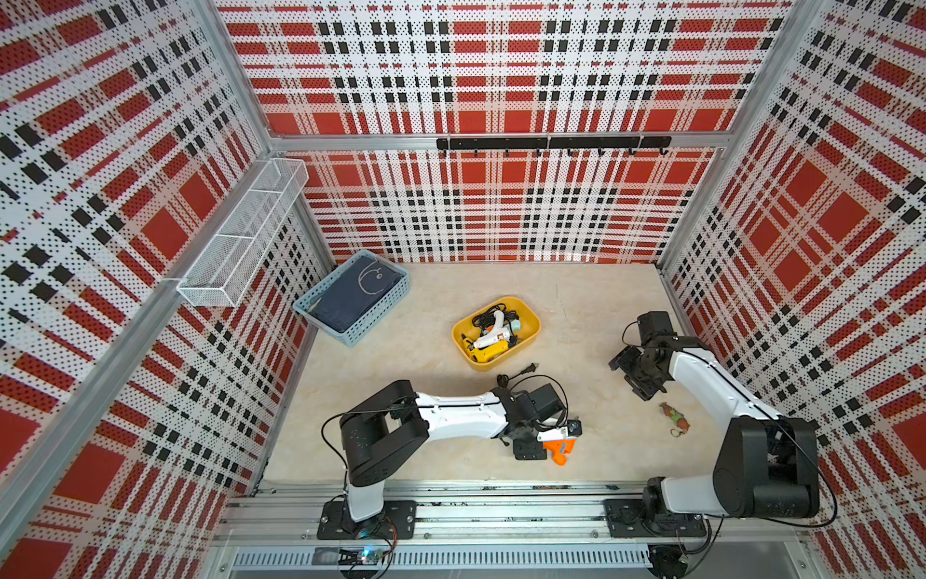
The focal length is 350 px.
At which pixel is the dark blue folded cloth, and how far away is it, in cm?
(367, 279), 109.3 cm
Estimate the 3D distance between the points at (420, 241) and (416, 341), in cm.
38.0
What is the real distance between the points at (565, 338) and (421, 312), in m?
0.449
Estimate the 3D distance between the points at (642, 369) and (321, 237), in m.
1.046
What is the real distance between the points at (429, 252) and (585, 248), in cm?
55.6
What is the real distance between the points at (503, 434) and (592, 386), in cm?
42.5
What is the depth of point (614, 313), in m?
1.110
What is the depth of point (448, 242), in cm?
123.7
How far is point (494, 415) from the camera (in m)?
0.581
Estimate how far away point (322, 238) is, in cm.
119.1
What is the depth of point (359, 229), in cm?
117.3
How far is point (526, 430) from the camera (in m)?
0.646
